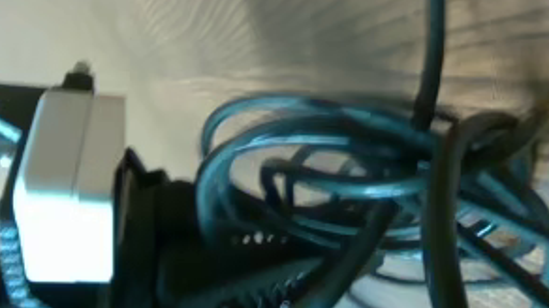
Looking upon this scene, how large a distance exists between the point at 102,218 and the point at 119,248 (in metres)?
0.028

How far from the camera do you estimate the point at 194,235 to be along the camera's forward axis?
214 mm

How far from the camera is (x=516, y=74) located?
0.151 meters

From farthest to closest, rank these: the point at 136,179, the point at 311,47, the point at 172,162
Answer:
the point at 172,162
the point at 311,47
the point at 136,179

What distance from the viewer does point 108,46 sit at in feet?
3.048

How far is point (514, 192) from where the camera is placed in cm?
15.6

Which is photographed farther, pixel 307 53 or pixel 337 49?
pixel 307 53

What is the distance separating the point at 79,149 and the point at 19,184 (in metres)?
0.017

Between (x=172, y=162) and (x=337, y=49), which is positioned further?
(x=172, y=162)

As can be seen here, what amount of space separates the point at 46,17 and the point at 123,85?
5.71 inches

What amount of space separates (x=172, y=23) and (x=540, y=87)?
0.402 metres

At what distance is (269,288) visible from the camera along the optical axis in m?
0.209

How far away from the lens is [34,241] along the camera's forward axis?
6.46 inches

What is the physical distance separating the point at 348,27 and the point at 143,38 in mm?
510

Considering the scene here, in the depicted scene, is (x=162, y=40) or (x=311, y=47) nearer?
(x=311, y=47)

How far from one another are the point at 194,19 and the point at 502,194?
1.037 feet

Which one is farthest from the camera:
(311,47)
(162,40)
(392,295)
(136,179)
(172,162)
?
(172,162)

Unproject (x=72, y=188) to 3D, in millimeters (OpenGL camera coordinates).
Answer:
(-51, -9, -156)

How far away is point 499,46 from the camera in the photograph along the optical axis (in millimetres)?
151

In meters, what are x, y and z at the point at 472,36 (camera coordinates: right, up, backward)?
(0.053, 0.031, -0.160)

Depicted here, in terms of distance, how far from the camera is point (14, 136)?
0.558 ft

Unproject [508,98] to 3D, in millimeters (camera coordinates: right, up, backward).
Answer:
(62, 15, -159)

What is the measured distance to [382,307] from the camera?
36.2 centimetres
